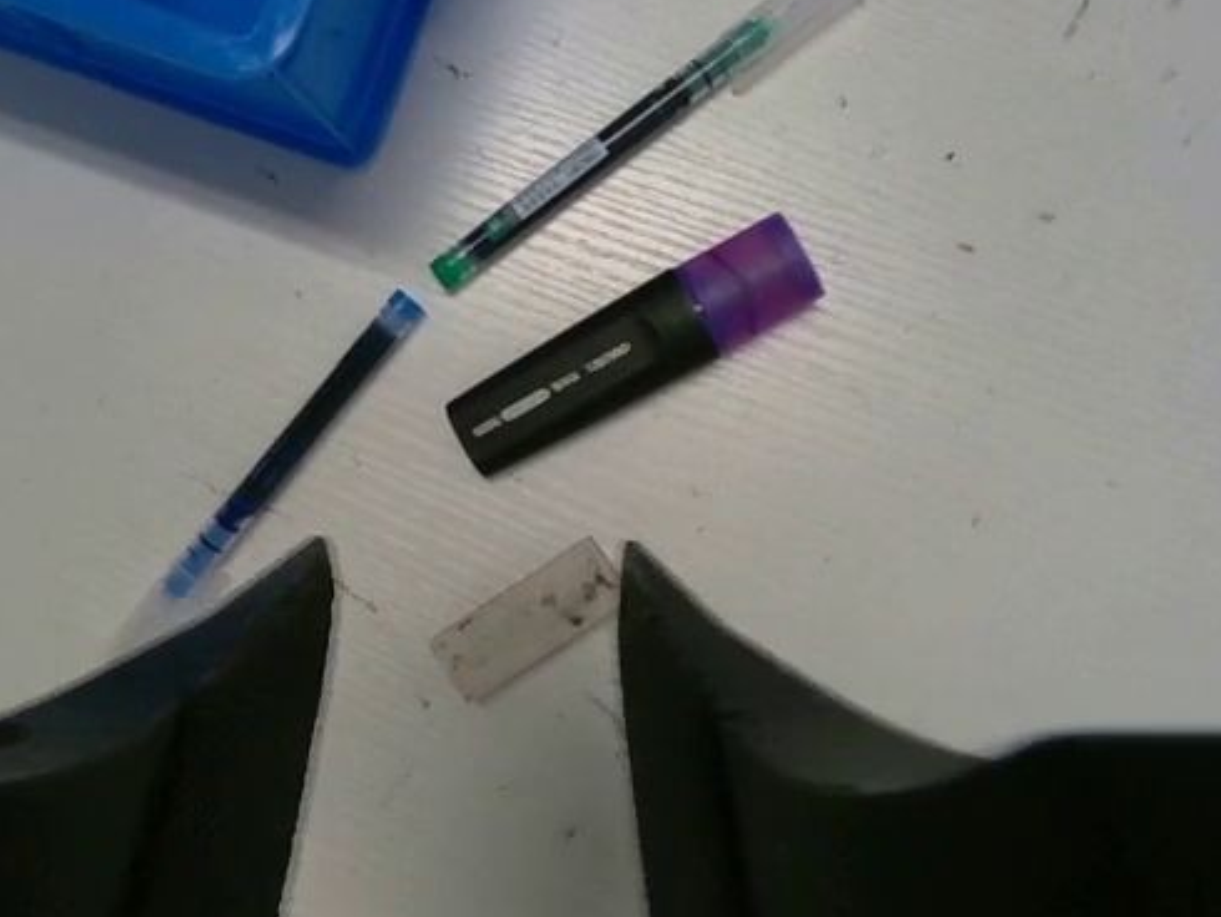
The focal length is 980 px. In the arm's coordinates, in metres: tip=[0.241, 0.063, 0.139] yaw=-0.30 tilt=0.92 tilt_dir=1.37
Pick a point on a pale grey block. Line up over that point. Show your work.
Pale grey block: at (527, 619)
Spot straight below the gripper: (548, 523)
Offset right in the image ≈ -0.004 m
Offset up in the image ≈ -0.026 m
Image right, in the arm's axes = (cos(yaw), sin(yaw)) = (cos(-0.30), sin(-0.30)) = (0.955, -0.296)
Image up, in the arm's axes = (-sin(yaw), cos(yaw)) = (0.296, 0.955)
Move = offset right · image right + offset up · image up = -0.004 · (0.955, -0.296) + (-0.026) · (0.296, 0.955) = (-0.012, -0.024) m
Target = tip + move = (0.241, 0.063) + (-0.012, -0.024) = (0.229, 0.039) m
Length of the move = √((-0.012)² + (-0.024)²) = 0.027 m
Lined up before moving (within 0.02 m)? 0.027 ≥ 0.02, so no
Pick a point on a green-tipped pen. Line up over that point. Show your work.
Green-tipped pen: at (651, 103)
Spot straight below the gripper: (548, 523)
Offset right in the image ≈ 0.028 m
Offset up in the image ≈ 0.115 m
Image right, in the arm's axes = (cos(yaw), sin(yaw)) = (cos(-0.30), sin(-0.30)) = (0.955, -0.296)
Image up, in the arm's axes = (-sin(yaw), cos(yaw)) = (0.296, 0.955)
Move = offset right · image right + offset up · image up = 0.028 · (0.955, -0.296) + 0.115 · (0.296, 0.955) = (0.061, 0.102) m
Target = tip + move = (0.241, 0.063) + (0.061, 0.102) = (0.302, 0.165) m
Length of the move = √(0.061² + 0.102²) = 0.119 m
Lined up before moving (within 0.02 m)? 0.119 ≥ 0.02, so no
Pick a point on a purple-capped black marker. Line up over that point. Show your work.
Purple-capped black marker: at (626, 352)
Spot straight below the gripper: (548, 523)
Offset right in the image ≈ 0.021 m
Offset up in the image ≈ 0.046 m
Image right, in the arm's axes = (cos(yaw), sin(yaw)) = (cos(-0.30), sin(-0.30)) = (0.955, -0.296)
Image up, in the arm's axes = (-sin(yaw), cos(yaw)) = (0.296, 0.955)
Move = offset right · image right + offset up · image up = 0.021 · (0.955, -0.296) + 0.046 · (0.296, 0.955) = (0.034, 0.038) m
Target = tip + move = (0.241, 0.063) + (0.034, 0.038) = (0.275, 0.101) m
Length of the move = √(0.034² + 0.038²) = 0.051 m
Lined up before moving (within 0.02 m)? 0.051 ≥ 0.02, so no
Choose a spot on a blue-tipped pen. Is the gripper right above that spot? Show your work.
Blue-tipped pen: at (290, 452)
Spot straight below the gripper: (548, 523)
Offset right in the image ≈ -0.075 m
Offset up in the image ≈ 0.019 m
Image right, in the arm's axes = (cos(yaw), sin(yaw)) = (cos(-0.30), sin(-0.30)) = (0.955, -0.296)
Image up, in the arm's axes = (-sin(yaw), cos(yaw)) = (0.296, 0.955)
Move = offset right · image right + offset up · image up = -0.075 · (0.955, -0.296) + 0.019 · (0.296, 0.955) = (-0.066, 0.040) m
Target = tip + move = (0.241, 0.063) + (-0.066, 0.040) = (0.175, 0.103) m
Length of the move = √((-0.066)² + 0.040²) = 0.077 m
Lined up (within 0.02 m)? 0.077 ≥ 0.02, so no
